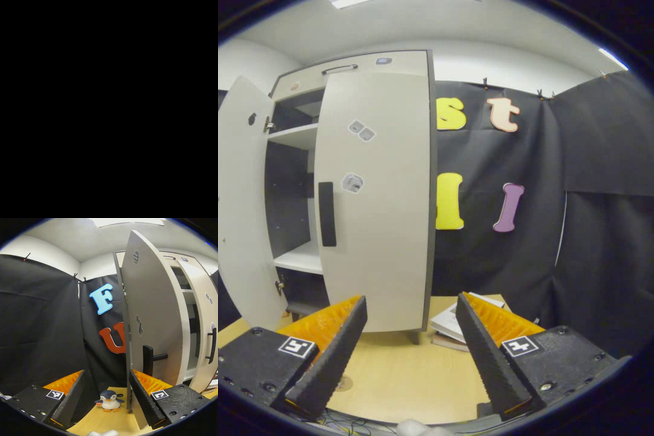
Please give distance of the dark handle at column 326, row 213 from point column 334, row 295. (in mm) Digits only.

257

I need to know if the dark handle at column 326, row 213 is closer than 470mm to the camera.

Yes.

How much more depth does point column 549, row 175 have than point column 373, row 267 (mm)? Digits only.

514

Compute the depth of point column 343, row 268 in camera coordinates. (in mm) Digits only.

423

